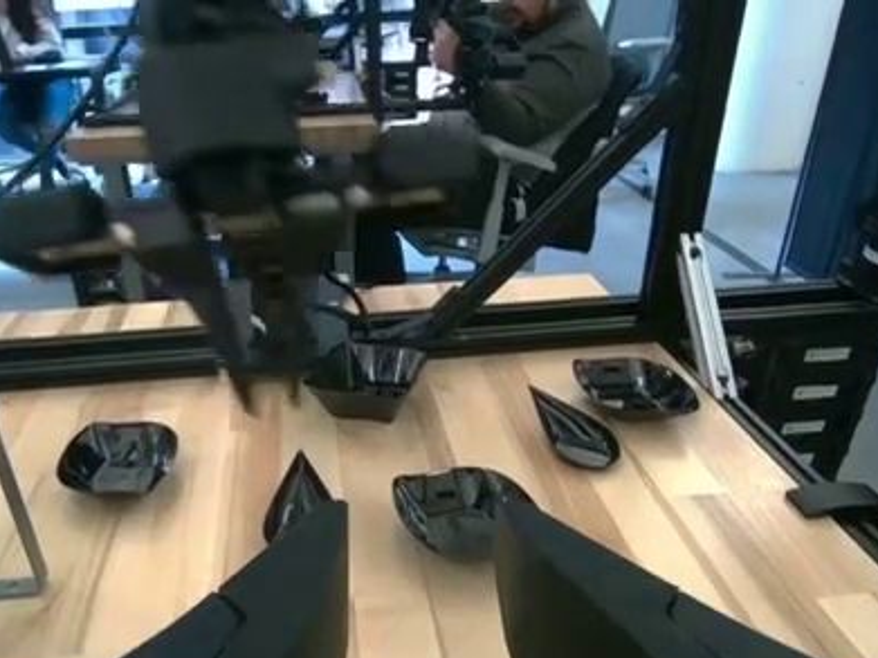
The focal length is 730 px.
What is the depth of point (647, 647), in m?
0.063
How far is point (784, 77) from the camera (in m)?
3.495
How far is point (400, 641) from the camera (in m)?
0.403
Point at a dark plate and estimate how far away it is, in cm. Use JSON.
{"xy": [117, 459], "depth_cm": 53.1}
